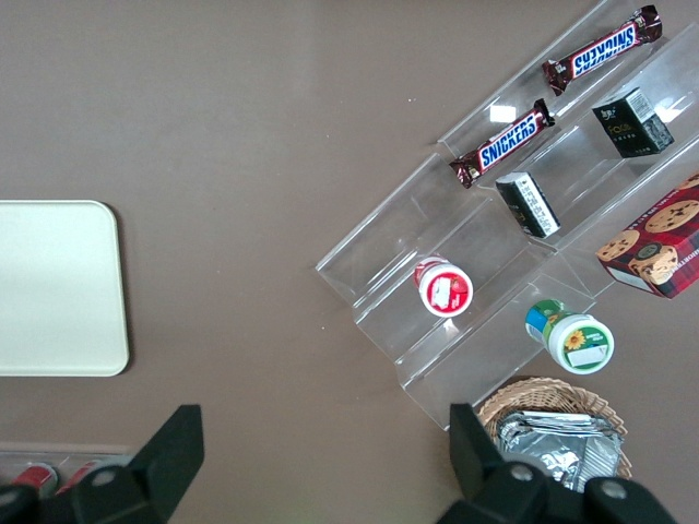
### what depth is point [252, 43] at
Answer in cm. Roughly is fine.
57 centimeters

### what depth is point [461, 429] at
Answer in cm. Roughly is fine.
12 centimeters

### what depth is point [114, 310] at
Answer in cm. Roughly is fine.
63 centimeters

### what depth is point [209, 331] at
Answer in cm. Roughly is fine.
64 centimeters

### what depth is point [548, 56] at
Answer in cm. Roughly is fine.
57 centimeters

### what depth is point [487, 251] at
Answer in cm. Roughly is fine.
61 centimeters

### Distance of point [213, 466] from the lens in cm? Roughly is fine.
67 centimeters

